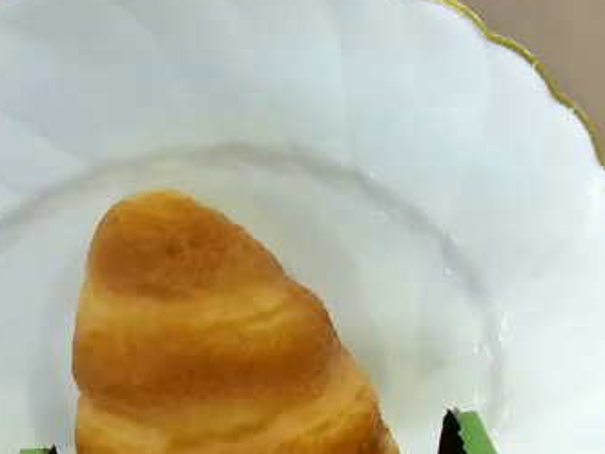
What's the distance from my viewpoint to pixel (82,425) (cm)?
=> 11.3 centimeters
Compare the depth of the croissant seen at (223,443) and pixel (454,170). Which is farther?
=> pixel (454,170)
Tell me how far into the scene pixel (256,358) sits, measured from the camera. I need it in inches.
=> 4.3 inches
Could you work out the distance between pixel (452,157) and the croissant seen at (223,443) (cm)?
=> 7.1 centimeters
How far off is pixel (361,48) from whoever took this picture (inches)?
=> 4.7 inches
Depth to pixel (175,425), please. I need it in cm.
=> 10.8 centimeters
